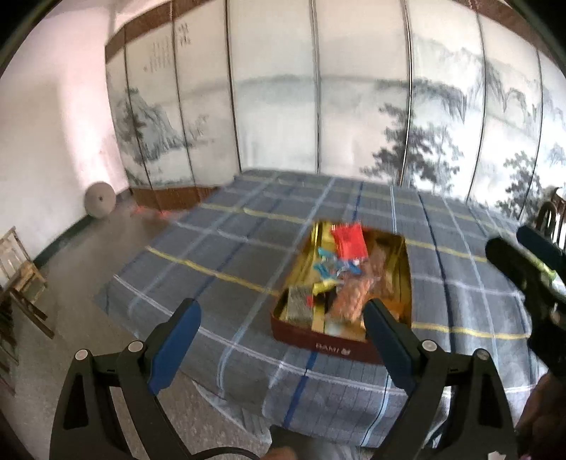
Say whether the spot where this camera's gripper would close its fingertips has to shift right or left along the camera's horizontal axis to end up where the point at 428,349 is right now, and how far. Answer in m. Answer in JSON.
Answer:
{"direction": "right", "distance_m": 0.056}

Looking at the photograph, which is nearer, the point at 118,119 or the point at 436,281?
the point at 436,281

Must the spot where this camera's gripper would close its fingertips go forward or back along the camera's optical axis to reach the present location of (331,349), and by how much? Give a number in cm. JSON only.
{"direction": "forward", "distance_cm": 10.6}

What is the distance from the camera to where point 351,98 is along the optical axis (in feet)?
2.999

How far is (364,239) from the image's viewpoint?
371mm

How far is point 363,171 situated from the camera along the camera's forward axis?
1.130 m

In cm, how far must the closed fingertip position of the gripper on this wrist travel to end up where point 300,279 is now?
23.1

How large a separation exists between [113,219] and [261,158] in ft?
6.636

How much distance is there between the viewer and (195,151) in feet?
4.668

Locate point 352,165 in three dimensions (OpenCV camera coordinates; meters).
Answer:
(0.399, -0.426, 1.138)

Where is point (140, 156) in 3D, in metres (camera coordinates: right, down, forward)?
(-1.260, -0.751, 1.532)

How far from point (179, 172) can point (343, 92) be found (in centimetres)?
135.2

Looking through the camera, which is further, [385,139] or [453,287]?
[385,139]

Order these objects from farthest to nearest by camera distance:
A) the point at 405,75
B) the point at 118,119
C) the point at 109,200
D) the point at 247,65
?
the point at 109,200
the point at 118,119
the point at 247,65
the point at 405,75

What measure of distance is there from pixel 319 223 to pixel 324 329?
0.688 feet

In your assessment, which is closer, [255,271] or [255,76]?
[255,271]

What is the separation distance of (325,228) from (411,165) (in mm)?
922

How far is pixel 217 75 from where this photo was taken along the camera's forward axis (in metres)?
1.008

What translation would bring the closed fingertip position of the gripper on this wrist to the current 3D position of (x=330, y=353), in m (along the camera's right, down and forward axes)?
(0.062, 0.108, 0.114)

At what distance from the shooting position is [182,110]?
4.094 feet

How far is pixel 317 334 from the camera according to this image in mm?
229

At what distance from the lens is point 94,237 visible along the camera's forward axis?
1735mm

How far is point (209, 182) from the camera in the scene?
5.085 ft

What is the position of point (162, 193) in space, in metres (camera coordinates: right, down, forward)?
(-1.094, -0.432, 1.743)

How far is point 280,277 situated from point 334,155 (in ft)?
3.302

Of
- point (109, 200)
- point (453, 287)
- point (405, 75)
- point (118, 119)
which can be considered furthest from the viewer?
point (109, 200)

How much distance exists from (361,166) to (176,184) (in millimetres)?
1442
